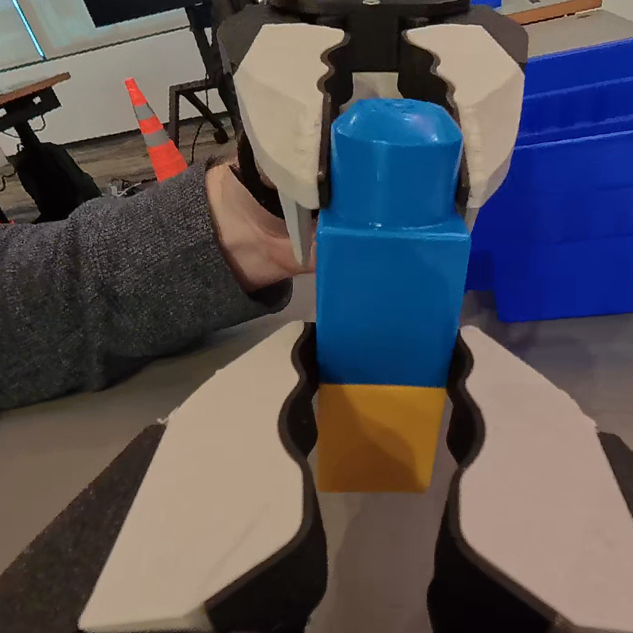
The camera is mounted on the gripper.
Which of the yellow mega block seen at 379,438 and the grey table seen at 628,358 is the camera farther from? The grey table
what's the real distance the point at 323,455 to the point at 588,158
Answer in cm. 18.4cm
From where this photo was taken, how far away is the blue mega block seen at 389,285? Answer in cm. 11.0cm
